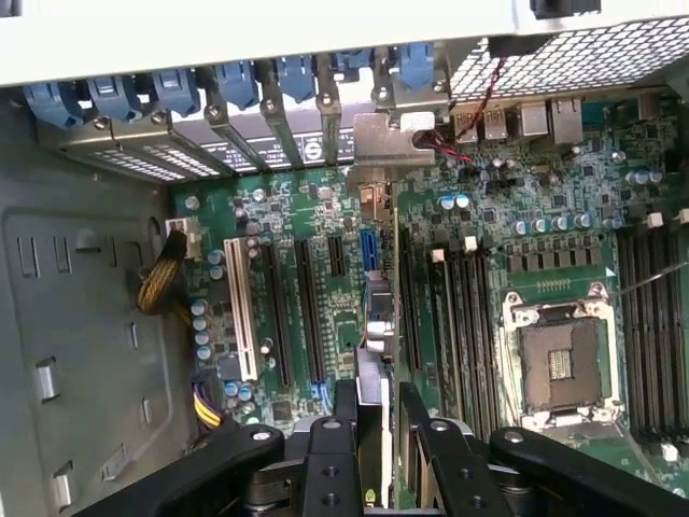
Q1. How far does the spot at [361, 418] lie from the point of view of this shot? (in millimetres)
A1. In this image, the depth of the spot at [361, 418] is roughly 126mm.

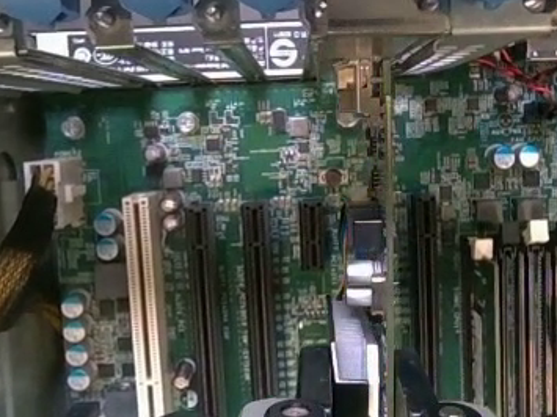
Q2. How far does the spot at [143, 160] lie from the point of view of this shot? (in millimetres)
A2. In this image, the depth of the spot at [143, 160] is roughly 230mm.

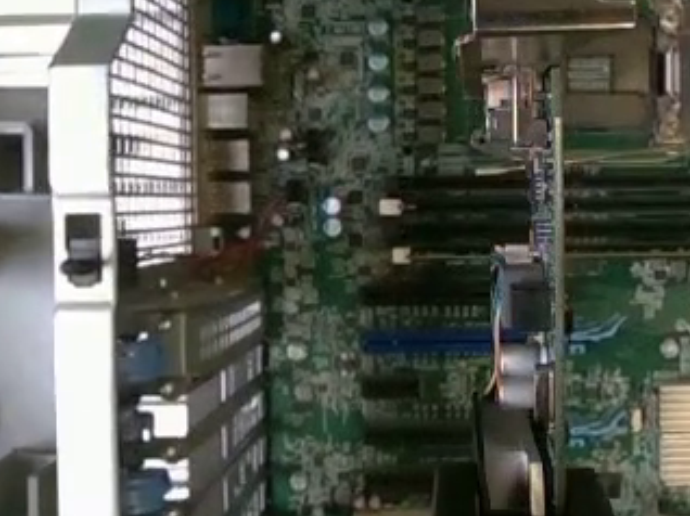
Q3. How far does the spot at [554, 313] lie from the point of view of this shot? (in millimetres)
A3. In this image, the depth of the spot at [554, 313] is roughly 140mm.

